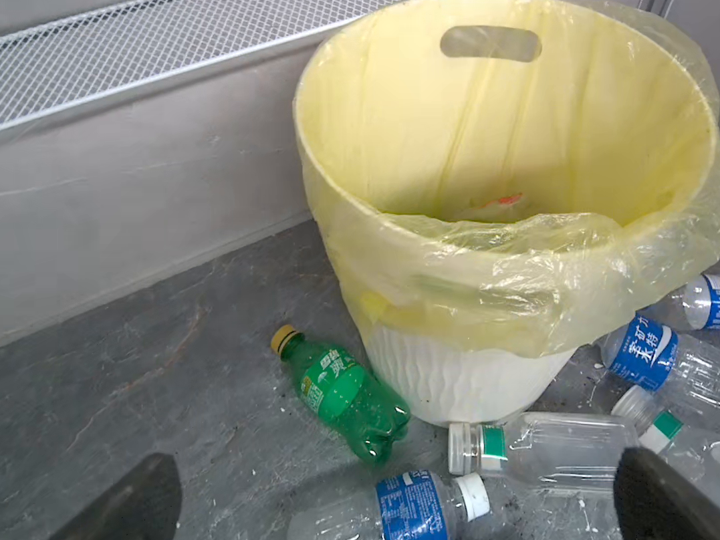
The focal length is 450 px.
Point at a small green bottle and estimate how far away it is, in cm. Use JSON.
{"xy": [343, 393], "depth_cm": 41.6}
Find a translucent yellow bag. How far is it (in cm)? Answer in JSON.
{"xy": [517, 160], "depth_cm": 47.0}
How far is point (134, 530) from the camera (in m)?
0.081
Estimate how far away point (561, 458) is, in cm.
38.2
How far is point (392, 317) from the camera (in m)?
0.274
